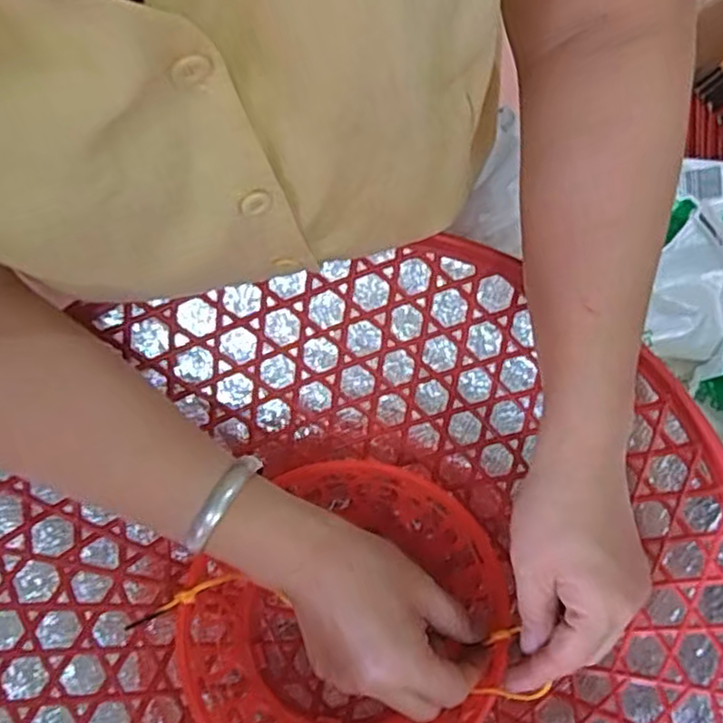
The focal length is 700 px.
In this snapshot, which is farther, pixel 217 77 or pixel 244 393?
pixel 244 393

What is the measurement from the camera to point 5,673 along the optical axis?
0.347m

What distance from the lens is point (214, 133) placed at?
25.2cm

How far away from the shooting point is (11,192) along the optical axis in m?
0.230

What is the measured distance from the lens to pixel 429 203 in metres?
0.348

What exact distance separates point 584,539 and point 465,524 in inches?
4.04

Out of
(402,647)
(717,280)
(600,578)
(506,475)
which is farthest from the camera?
(717,280)

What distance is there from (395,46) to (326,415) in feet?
0.772

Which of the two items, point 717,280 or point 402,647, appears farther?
point 717,280

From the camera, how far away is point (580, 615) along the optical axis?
30.9 centimetres

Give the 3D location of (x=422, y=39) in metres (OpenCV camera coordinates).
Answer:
(0.022, -0.109, 0.250)

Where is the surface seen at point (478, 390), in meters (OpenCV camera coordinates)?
(0.071, 0.018, 0.411)

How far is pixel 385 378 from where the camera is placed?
42.3cm

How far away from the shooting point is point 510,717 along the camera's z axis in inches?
14.72

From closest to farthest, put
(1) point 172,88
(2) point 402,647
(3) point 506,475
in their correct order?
(1) point 172,88
(2) point 402,647
(3) point 506,475

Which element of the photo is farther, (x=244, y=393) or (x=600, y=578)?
(x=244, y=393)

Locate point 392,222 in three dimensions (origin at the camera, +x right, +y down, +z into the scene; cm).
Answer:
(1.6, -6.7, 34.9)

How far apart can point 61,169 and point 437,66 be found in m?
0.133

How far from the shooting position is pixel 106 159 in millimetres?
238

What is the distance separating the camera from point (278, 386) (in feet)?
1.391

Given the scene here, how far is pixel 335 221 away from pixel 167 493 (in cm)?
14.9

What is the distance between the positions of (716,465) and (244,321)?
10.61 inches

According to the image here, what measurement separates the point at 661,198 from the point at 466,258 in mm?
110
